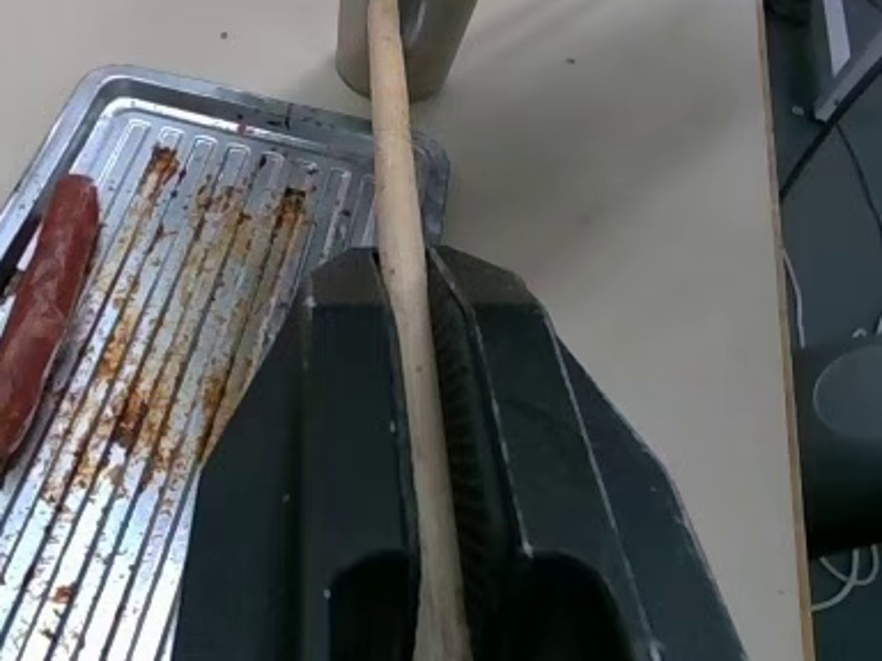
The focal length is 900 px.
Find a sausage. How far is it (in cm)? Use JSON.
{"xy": [5, 405], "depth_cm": 23.8}
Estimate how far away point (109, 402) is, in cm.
25.2
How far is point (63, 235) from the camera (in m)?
0.280
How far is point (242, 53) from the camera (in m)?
0.364
